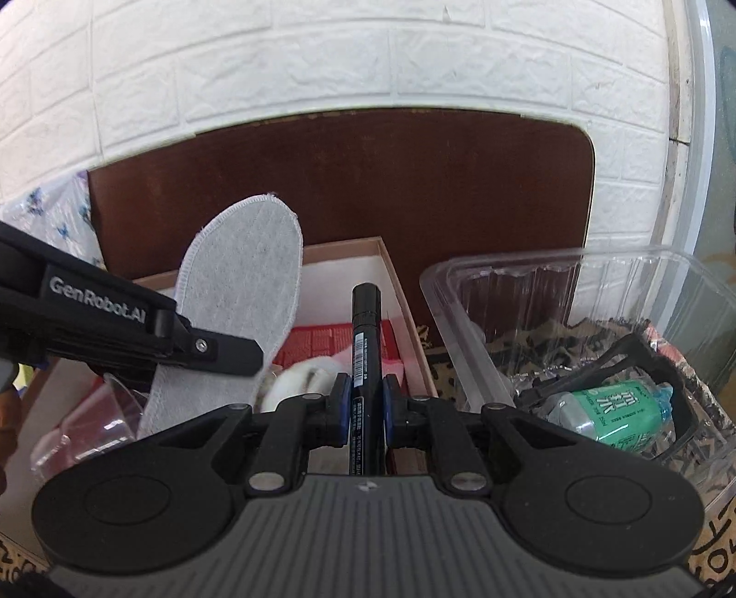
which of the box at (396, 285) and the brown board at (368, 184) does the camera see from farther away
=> the brown board
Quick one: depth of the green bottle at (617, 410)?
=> roughly 18.3cm
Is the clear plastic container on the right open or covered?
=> Open at the top
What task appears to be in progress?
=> Moving a black, pen-like item with a gripper
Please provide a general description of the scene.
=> A black gripper is in the foreground, with a slim black pen-like item between its jaws. Behind it are an open box holding assorted items and a clear plastic container with a green-labelled bottle inside. A dark brown panel stands in the background against a white brick-patterned wall.
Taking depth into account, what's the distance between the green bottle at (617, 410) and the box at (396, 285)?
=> roughly 18.1cm
